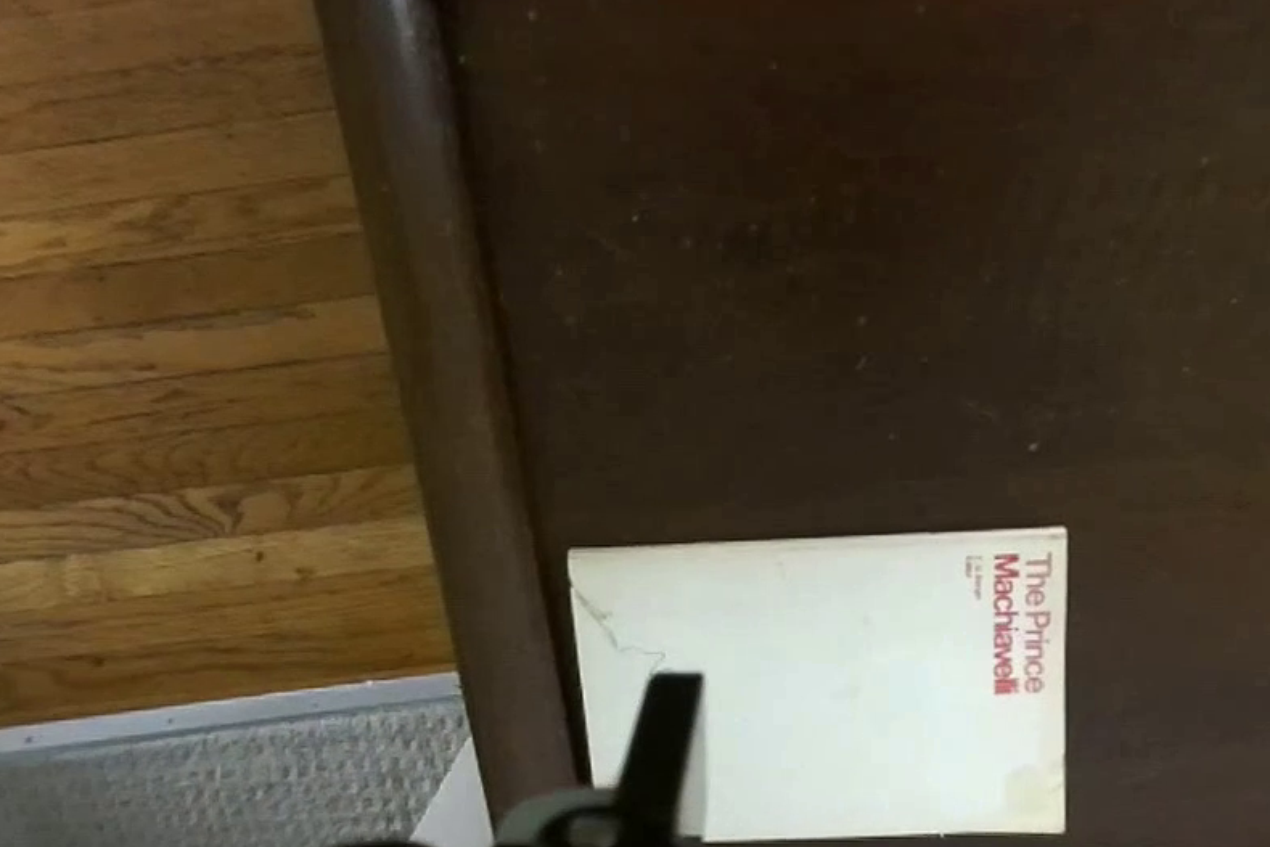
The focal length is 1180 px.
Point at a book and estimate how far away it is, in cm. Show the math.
Position in the image: (833, 691)
Opposite edges: (582, 694), (1065, 680)
Apparent span = √((1065 − 582)² + (694 − 680)²) = 483 px
Actual span ≈ 19.0 cm
Distance = focal length × actual span / apparent span = 1180 × 19.0 / 483 = 46.4 cm
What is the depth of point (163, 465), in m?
1.140
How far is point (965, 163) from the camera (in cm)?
40.3
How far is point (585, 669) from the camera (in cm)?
46.2
